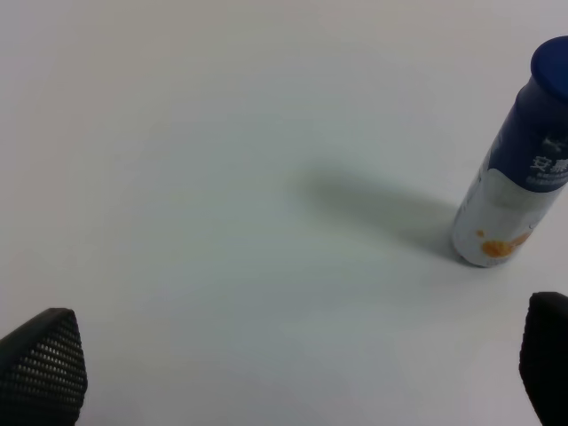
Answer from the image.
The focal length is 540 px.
Give me the range from the camera to the surface at (123, 240). I need it in meters.
~0.412 m

Give me the range from the camera to the surface at (416, 313). I need it in meters.
~0.380 m

Give me the range from the camera to the surface at (438, 18). I need it in meters.
~0.547 m

Give me the range from the camera to the surface at (365, 222). I need it in meters.
~0.420 m

